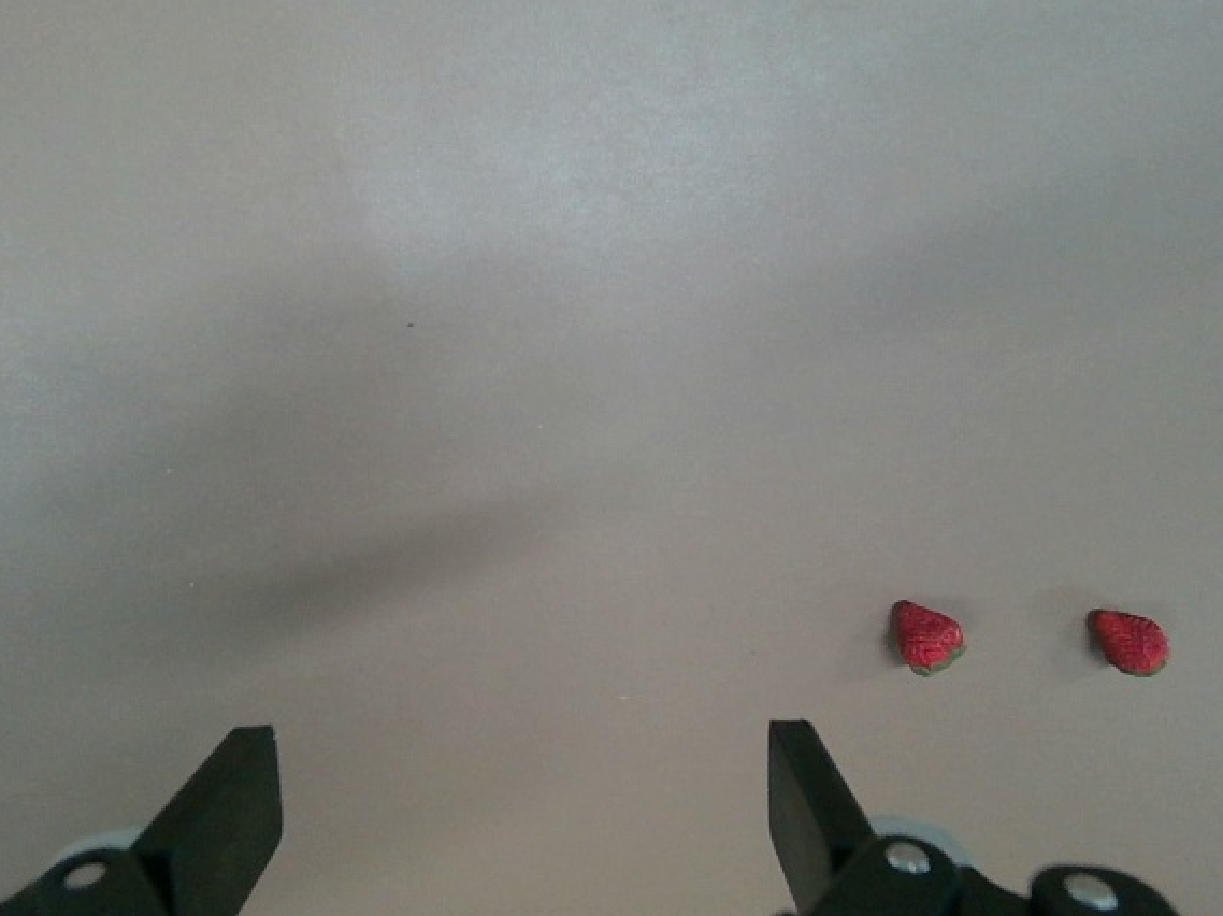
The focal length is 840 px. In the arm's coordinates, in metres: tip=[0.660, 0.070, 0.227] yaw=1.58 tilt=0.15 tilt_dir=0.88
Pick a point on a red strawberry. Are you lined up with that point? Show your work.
Red strawberry: pixel (929, 637)
Spot straight below the gripper: (494, 457)
Error right in the picture ≈ 0.215 m
Error up in the picture ≈ -0.099 m
Picture right, in the arm's axes = (cos(yaw), sin(yaw)) = (cos(1.58), sin(1.58)) = (-0.009, 1.000)
Picture up, in the arm's axes = (-sin(yaw), cos(yaw)) = (-1.000, -0.009)
Move = error right × picture right + error up × picture up = 0.215 × (-0.009, 1.000) + (-0.099) × (-1.000, -0.009) = (0.097, 0.216) m
Goal = tip + move = (0.660, 0.070) + (0.097, 0.216) = (0.757, 0.286) m
Distance to move = √(0.097² + 0.216²) = 0.237 m
Lined up (within 0.02 m)? 0.237 ≥ 0.02, so no
